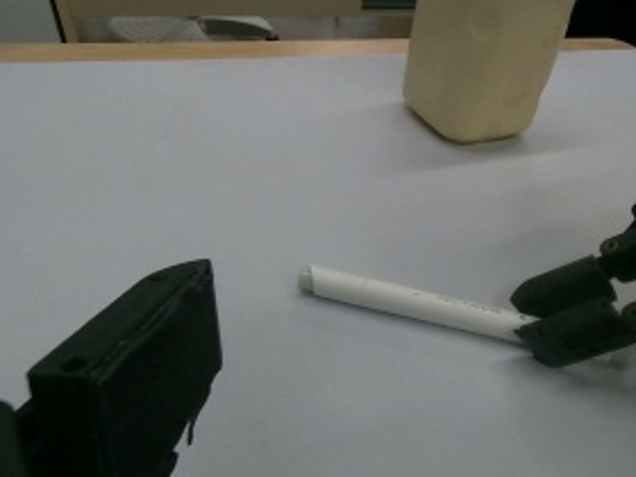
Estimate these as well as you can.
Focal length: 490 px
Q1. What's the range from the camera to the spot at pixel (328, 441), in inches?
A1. About 6.8 inches.

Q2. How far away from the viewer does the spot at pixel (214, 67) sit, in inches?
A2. Close to 16.2 inches.

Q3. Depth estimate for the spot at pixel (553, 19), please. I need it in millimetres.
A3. Maybe 291 millimetres.

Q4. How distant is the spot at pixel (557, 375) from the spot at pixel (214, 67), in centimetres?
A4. 34.3 centimetres or so.

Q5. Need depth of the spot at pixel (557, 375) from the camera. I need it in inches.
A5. Around 7.7 inches.

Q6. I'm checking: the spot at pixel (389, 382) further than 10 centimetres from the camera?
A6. yes

